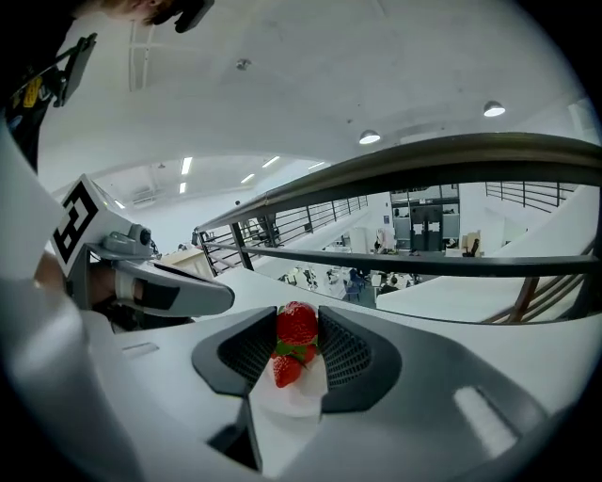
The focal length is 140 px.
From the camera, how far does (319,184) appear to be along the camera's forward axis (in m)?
0.320

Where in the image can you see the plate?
[299,404]

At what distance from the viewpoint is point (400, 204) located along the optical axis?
21.216ft

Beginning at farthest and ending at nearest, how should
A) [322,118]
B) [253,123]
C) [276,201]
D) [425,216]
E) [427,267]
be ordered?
[425,216] → [322,118] → [253,123] → [276,201] → [427,267]

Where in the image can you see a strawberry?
(298, 325)

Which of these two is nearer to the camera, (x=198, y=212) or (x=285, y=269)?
(x=285, y=269)

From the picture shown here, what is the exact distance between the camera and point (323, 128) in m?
3.730

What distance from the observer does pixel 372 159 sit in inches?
8.93

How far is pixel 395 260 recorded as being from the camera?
0.932 ft

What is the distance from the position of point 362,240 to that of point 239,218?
8.405 metres

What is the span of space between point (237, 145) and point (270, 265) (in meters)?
2.319

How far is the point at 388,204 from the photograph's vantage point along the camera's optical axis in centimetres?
673.8

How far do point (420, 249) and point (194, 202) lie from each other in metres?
11.988

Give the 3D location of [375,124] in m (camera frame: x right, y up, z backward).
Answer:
(2.711, 4.046, -3.895)

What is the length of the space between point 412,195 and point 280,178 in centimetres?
668.9

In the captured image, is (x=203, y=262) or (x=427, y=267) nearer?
(x=427, y=267)

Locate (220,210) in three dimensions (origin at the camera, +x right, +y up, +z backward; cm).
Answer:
(-421.3, 149.0, -693.7)

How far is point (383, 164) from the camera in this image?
0.711 feet

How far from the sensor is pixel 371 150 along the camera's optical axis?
5.484m
